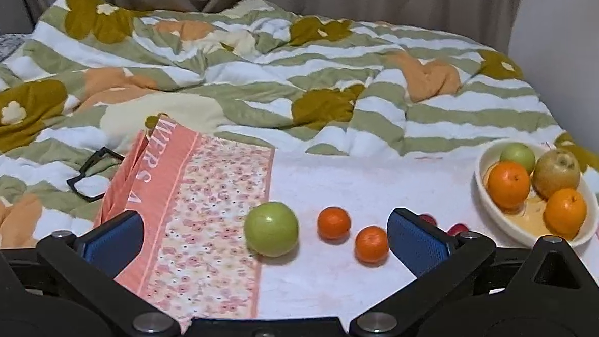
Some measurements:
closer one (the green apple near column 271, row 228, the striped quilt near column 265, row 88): the green apple
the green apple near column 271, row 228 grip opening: 5.4 cm
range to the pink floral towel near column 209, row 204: 43.0 cm
